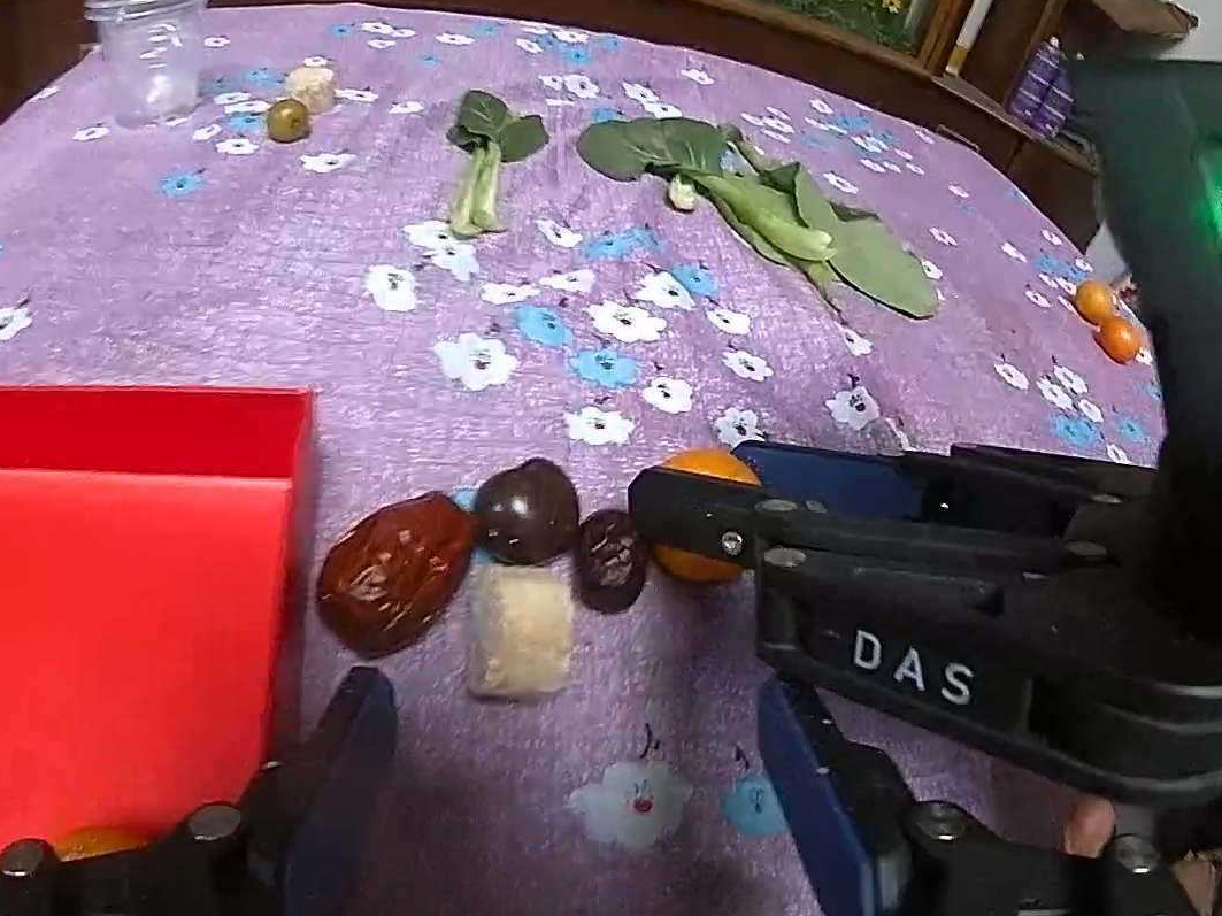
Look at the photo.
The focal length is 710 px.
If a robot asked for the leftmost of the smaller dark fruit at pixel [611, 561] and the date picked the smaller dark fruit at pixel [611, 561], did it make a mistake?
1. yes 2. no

1. yes

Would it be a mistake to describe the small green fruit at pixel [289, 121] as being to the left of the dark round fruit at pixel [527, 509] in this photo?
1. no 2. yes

1. no

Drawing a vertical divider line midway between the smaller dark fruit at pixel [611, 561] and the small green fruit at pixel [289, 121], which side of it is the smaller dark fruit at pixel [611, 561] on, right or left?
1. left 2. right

2. right

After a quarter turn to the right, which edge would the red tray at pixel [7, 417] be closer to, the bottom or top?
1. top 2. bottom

1. top

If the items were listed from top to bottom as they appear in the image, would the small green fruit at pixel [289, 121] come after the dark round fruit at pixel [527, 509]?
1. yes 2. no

2. no

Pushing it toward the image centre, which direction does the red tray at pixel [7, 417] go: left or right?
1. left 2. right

2. right

